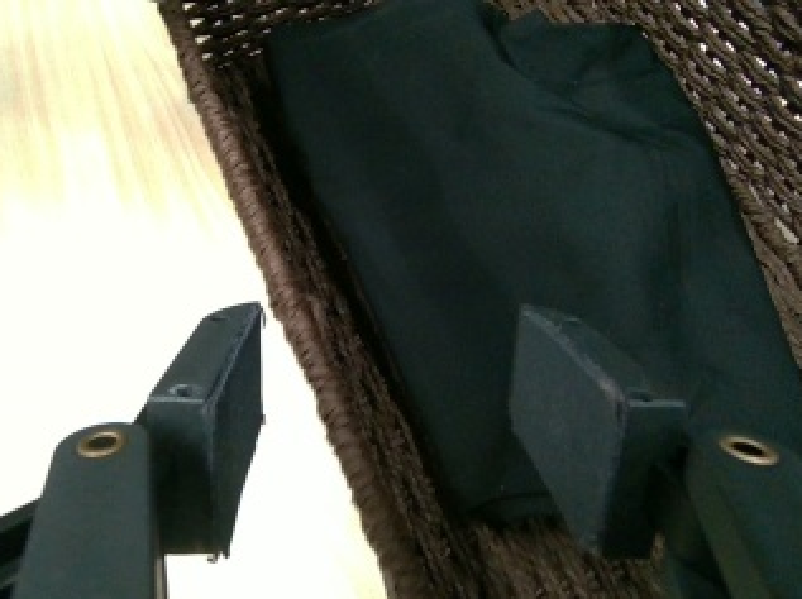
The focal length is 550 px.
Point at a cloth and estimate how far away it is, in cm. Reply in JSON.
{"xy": [502, 155], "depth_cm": 25.0}
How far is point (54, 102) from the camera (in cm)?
36.0
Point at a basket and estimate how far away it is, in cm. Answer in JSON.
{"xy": [767, 59], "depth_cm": 25.9}
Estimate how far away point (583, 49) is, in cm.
29.8
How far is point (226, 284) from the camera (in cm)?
29.5
